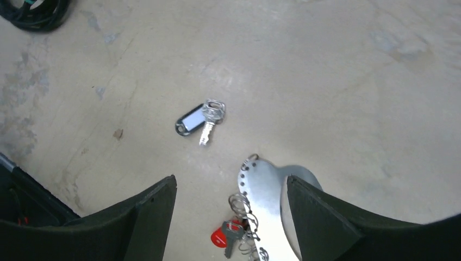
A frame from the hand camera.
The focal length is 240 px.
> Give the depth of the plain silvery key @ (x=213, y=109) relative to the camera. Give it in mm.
258 millimeters, roughly.
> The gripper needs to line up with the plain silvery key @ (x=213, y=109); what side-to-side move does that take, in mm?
Roughly 21 millimeters to the left.
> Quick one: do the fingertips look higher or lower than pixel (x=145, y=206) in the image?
The fingertips are higher in the image.
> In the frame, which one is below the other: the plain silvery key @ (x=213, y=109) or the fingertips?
The fingertips appear below the plain silvery key @ (x=213, y=109) in the frame.
